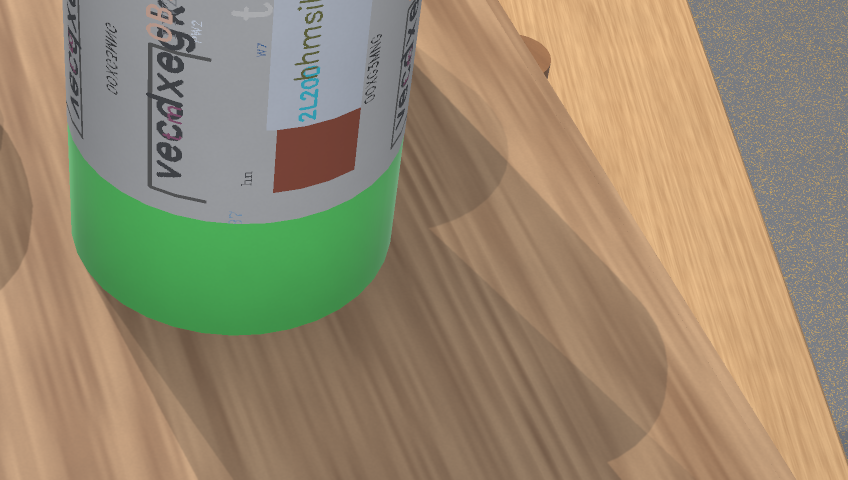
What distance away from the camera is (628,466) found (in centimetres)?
45.7

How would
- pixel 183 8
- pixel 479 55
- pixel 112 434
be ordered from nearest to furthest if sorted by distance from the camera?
pixel 183 8, pixel 112 434, pixel 479 55

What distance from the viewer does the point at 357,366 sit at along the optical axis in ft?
1.545

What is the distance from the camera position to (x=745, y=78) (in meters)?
2.269

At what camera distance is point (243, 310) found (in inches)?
18.44

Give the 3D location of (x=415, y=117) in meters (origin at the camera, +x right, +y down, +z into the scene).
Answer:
(-0.003, -0.037, 0.545)

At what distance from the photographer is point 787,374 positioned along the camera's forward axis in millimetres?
979

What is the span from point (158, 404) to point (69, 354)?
28mm

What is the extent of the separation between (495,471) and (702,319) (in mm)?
568

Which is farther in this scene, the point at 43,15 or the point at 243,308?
the point at 43,15

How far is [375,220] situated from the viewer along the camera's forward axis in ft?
1.561

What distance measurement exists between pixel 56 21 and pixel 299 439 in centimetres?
17.9

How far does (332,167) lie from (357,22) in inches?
1.69

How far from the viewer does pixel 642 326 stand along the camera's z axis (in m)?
0.492

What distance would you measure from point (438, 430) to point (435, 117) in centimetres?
12.2

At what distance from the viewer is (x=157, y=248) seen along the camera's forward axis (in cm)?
45.7

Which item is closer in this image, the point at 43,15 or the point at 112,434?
the point at 112,434

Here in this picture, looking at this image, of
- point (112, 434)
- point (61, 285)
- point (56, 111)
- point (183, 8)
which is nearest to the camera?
point (183, 8)

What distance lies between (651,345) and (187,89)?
148 millimetres

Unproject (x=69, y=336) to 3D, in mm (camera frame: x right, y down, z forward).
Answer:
(-91, 25, 468)

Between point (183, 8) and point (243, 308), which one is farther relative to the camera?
point (243, 308)

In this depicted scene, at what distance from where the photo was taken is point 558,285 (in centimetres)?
50.0

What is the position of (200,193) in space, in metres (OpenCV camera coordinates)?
(-0.054, -0.011, 0.440)
